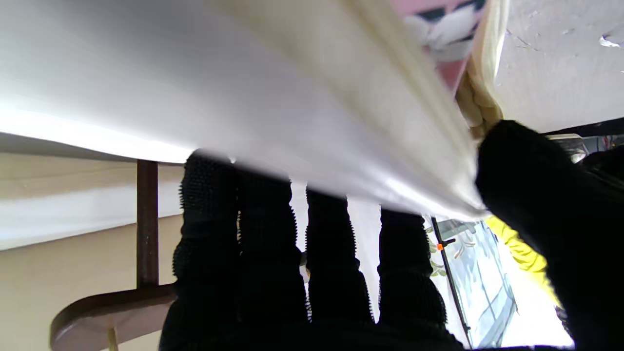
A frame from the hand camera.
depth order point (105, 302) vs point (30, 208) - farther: point (30, 208)
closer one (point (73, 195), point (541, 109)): point (73, 195)
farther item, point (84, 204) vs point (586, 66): point (84, 204)
